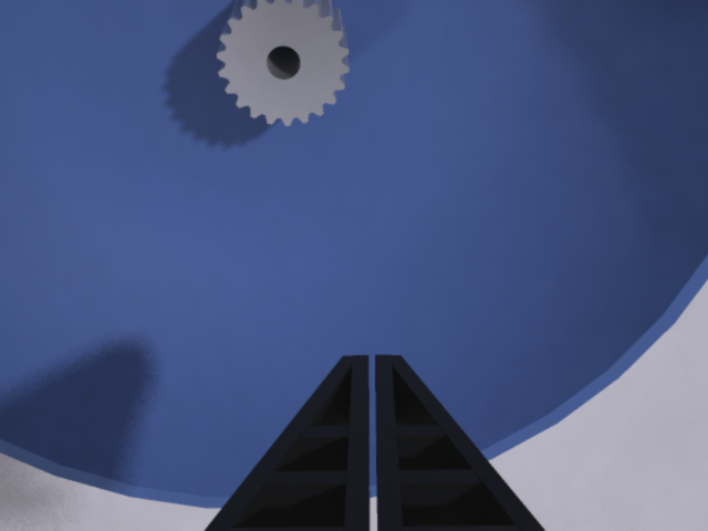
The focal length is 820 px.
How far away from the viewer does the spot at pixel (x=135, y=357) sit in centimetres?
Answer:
Looks like 16.7 centimetres.
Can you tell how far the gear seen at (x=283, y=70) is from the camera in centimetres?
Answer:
Maybe 14.5 centimetres.
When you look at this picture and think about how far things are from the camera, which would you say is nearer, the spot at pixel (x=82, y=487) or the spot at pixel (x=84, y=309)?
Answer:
The spot at pixel (x=84, y=309), by the look of it.
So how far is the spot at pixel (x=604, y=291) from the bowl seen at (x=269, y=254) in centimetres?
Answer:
approx 6.9 centimetres
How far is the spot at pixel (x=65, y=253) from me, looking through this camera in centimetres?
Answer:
Roughly 16.4 centimetres.
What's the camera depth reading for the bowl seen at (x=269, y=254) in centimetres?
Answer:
Depth: 17.6 centimetres.
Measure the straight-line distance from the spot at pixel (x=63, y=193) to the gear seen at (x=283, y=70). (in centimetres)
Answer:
About 5.3 centimetres.
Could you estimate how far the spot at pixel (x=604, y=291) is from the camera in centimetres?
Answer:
The spot at pixel (x=604, y=291) sits about 15.2 centimetres away.
